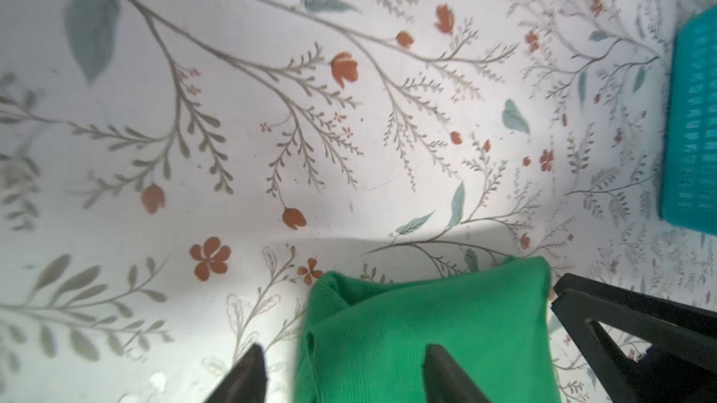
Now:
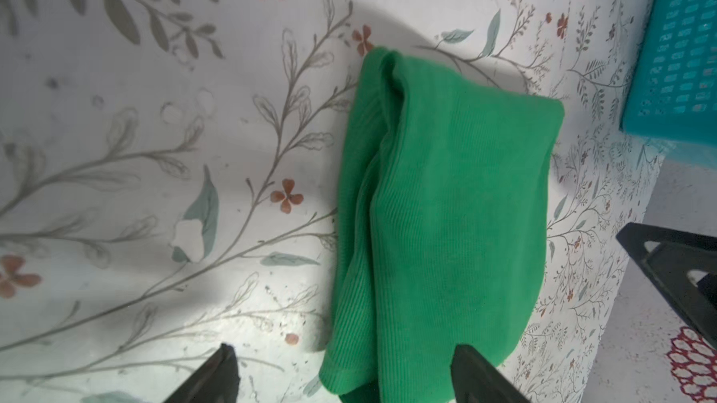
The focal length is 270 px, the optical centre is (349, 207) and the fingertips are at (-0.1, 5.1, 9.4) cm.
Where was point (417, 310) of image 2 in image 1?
out of view
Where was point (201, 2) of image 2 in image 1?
[150, 307]
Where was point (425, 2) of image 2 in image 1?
[372, 212]
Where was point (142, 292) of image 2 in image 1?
out of view
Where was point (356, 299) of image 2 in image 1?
out of view
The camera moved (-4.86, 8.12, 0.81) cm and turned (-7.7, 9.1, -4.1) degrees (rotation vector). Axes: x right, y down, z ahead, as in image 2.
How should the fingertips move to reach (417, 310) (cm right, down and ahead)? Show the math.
Match in image 1: out of view, so can't triangulate
Depth by eye ≈ 12.5 cm
Right of the camera ≈ 3.2 cm
Down from the camera ≈ 4.5 cm
From the fingertips = (right, down, depth) - fingertips = (3.2, 4.5, 12.5) - (-0.1, 5.1, 9.4) = (3.3, -0.6, 3.1) cm
If I closed now, would that point be between the fingertips? no
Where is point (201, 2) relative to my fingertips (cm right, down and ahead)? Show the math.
Match in image 1: (150, 307)
Lens distortion: small
Without the rotation = (150, 307) rotated by (7.7, -9.1, 4.1) degrees = (78, 261)
Shift in y = 261 - 2 = 259 px
Pixels from centre = 261 - 207 = 54 px
Depth = (focal length × move down - pixels from centre × move ahead) / shift = (270 × 8.12 - 54 × 0.81) / 259 = (2192.4 - 43.74) / 259 = 2148.66 / 259 = 8.3 cm
Right of the camera ≈ -4.6 cm
Down from the camera ≈ -5.9 cm
From the fingertips = (right, down, depth) - fingertips = (-4.6, -5.9, 8.3) - (-0.1, 5.1, 9.4) = (-4.5, -11.0, -1.1) cm
If I closed now, would that point be between the fingertips? no
